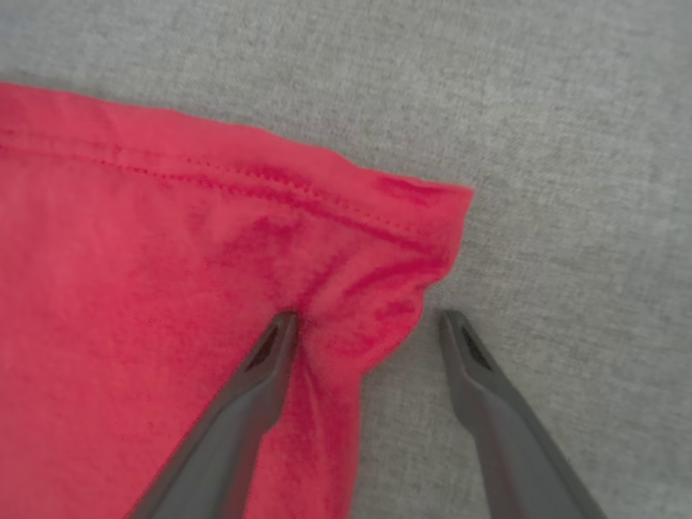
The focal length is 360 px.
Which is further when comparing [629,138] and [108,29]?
[108,29]

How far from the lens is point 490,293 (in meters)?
0.10

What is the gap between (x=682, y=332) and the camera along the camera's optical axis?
0.303 feet

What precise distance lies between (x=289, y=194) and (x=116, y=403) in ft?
0.26

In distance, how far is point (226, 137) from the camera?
0.323 feet

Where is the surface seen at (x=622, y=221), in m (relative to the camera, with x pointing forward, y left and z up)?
(0.096, -0.077, 0.011)

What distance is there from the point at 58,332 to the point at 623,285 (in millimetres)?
165

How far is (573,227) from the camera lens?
98 mm

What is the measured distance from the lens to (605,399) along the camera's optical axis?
9.5 cm

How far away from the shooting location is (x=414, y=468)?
0.10 m

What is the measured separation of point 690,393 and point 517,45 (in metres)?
0.11

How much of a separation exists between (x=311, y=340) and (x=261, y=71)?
83 mm

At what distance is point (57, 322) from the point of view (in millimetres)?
110

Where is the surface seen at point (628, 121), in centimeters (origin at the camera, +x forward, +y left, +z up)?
(9.6, -8.0, 3.9)

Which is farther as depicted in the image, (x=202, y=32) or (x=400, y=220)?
(x=202, y=32)

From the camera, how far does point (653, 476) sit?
0.09m

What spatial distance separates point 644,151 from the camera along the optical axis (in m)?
0.10

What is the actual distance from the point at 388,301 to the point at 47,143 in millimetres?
113

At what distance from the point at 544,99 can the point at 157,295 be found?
125 millimetres

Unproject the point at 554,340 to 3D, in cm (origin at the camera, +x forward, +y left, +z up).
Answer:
(9.8, -5.8, -2.3)
